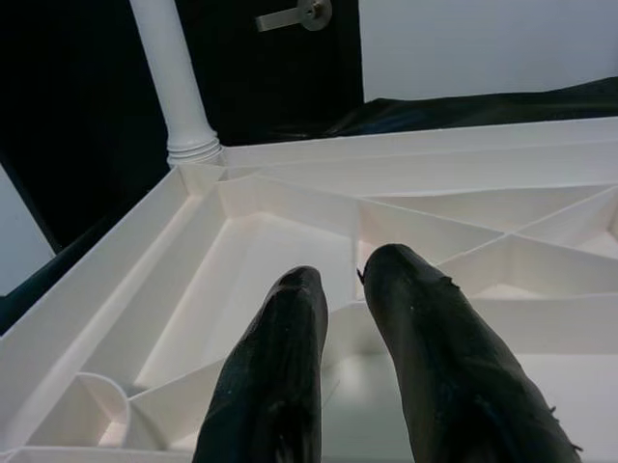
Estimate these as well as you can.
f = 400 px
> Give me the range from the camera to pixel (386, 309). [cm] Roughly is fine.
Approx. 9 cm.
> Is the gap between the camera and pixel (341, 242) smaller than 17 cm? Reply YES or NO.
NO.
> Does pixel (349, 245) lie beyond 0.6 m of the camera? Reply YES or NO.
NO.
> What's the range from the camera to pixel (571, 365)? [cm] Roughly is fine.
Approx. 17 cm.
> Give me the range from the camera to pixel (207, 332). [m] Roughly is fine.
Approx. 0.21 m.
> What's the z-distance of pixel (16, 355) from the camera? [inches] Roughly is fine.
Approx. 7 in.
